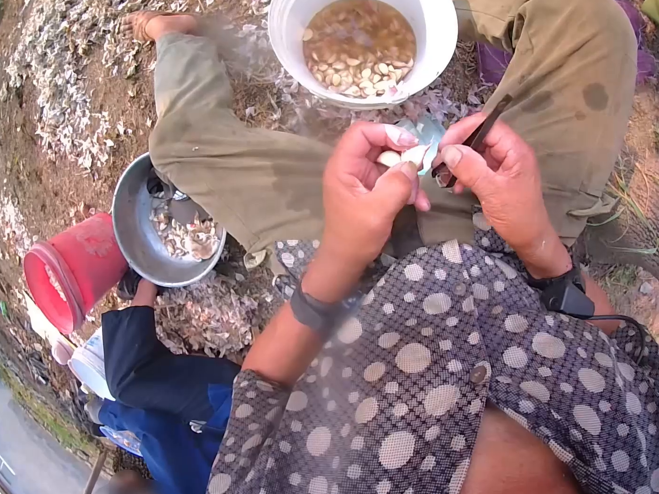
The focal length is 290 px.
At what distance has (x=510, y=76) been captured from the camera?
0.930 ft

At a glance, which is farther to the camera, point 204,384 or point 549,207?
point 204,384

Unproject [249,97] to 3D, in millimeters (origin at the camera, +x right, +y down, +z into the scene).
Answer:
(-205, -383, 656)

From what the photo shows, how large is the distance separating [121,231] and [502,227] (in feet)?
2.954

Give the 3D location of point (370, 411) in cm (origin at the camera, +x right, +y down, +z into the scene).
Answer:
(2.7, 11.0, 17.2)

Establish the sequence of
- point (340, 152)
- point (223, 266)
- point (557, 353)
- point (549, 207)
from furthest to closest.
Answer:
1. point (223, 266)
2. point (549, 207)
3. point (340, 152)
4. point (557, 353)

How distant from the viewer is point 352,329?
0.263 meters

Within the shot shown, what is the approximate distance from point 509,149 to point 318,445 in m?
0.274

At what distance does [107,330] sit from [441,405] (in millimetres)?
873

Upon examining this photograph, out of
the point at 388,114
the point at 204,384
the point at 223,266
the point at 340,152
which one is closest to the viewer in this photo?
the point at 340,152

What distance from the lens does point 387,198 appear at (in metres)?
0.215

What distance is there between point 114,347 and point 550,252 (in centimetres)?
93.2

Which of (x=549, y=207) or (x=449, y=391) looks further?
(x=549, y=207)

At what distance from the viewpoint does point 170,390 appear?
62.5 centimetres

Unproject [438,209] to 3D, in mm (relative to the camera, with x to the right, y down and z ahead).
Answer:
(128, -45, 326)

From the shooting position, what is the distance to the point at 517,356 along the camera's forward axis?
163mm

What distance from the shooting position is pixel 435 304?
23.2 cm

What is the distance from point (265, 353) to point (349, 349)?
12.4 centimetres

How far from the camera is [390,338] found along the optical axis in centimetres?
22.7

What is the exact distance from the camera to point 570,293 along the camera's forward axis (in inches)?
7.68

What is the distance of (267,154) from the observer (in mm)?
394

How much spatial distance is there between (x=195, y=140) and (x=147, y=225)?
1.801ft

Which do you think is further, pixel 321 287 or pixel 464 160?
pixel 321 287
